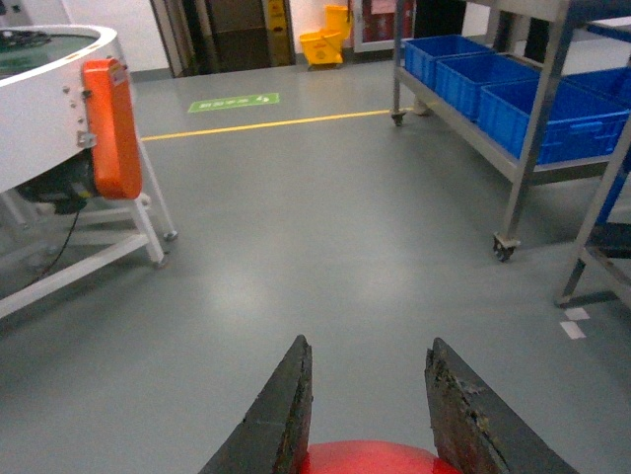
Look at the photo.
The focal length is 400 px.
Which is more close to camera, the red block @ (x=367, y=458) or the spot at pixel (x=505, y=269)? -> the red block @ (x=367, y=458)
